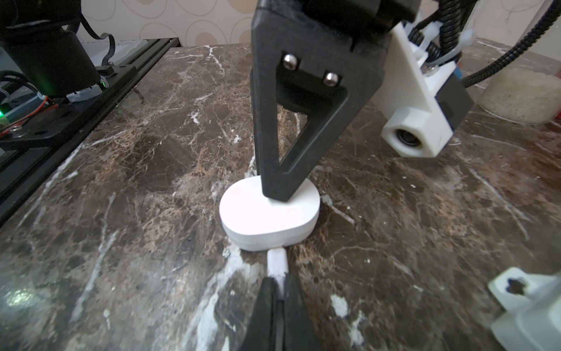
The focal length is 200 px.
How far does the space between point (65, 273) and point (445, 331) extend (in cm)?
20.6

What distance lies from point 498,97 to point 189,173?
0.33 m

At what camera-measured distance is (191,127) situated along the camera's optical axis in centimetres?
21.6

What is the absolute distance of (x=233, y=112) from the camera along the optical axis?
235 millimetres

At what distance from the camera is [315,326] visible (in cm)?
9.5

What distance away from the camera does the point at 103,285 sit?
4.31 inches

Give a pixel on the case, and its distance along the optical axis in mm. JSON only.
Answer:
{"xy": [268, 212], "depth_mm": 110}

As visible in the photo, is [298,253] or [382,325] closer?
[382,325]

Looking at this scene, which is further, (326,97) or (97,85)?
(97,85)

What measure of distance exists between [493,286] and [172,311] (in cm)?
16.7

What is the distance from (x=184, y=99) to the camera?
26.2 cm

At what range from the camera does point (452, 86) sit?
12.7 cm

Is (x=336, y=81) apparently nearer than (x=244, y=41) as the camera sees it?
Yes

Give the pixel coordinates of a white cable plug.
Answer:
[276,261]

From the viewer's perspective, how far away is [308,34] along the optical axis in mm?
85

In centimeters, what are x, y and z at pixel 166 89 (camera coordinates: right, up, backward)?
(-16.5, 11.5, -28.5)

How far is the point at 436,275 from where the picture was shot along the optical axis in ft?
0.36

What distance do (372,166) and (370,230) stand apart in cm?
6.1

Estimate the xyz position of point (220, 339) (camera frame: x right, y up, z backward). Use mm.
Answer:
(-28, -73, -92)
